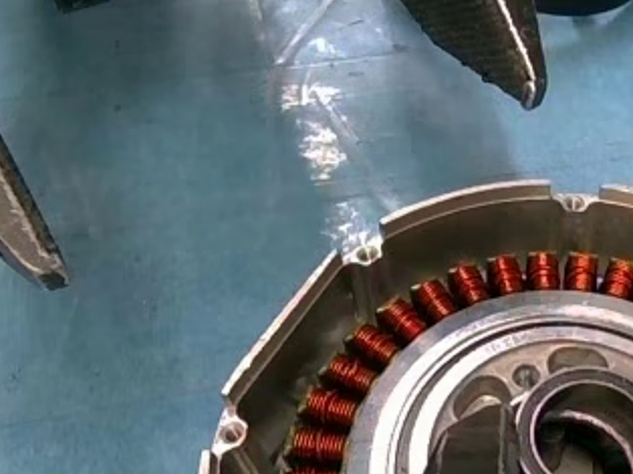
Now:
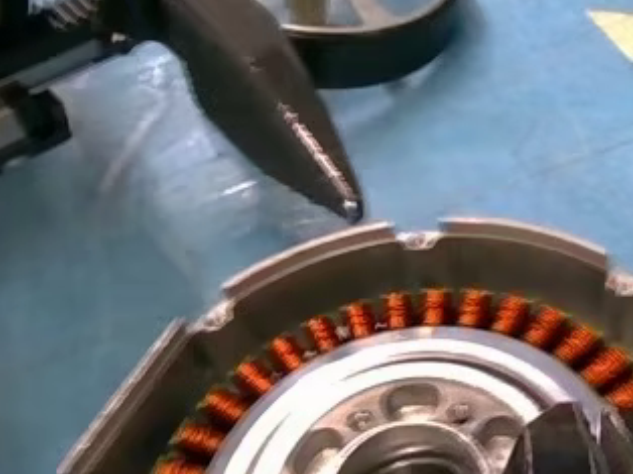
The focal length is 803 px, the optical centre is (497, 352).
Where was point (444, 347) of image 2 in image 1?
[594, 315]
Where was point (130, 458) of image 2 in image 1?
[280, 383]
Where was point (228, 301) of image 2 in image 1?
[381, 236]
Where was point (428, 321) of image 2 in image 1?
[577, 286]
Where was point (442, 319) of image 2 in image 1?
[590, 286]
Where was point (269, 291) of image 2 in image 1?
[420, 232]
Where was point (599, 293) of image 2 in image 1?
out of view
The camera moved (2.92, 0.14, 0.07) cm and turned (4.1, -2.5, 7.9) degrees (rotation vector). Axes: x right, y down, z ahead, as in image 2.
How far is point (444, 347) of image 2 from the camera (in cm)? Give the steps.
Same point in image 1: (594, 315)
Lens distortion: small
Without the rotation = (594, 315) rotated by (-4.1, 2.5, -7.9) degrees = (627, 357)
Shift in x = 627 - 444 = 183 px
Pixels from centre = 627 - 497 = 130 px
Depth = (focal length × move right - pixels from centre × move ahead) / shift = (803 × 2.92 - 130 × 0.07) / 183 = (2344.76 - 9.1) / 183 = 2335.66 / 183 = 12.8 cm
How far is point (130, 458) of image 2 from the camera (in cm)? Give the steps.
Same point in image 1: (280, 383)
Lens distortion: small
Without the rotation = (280, 383) rotated by (-4.1, 2.5, -7.9) degrees = (326, 467)
Shift in x = 326 - 130 = 196 px
Pixels from centre = 326 - 497 = -171 px
Depth = (focal length × move right - pixels from centre × move ahead) / shift = (803 × 2.92 - (-171) × 0.07) / 196 = (2344.76 - (-11.97)) / 196 = 2356.73 / 196 = 12.0 cm
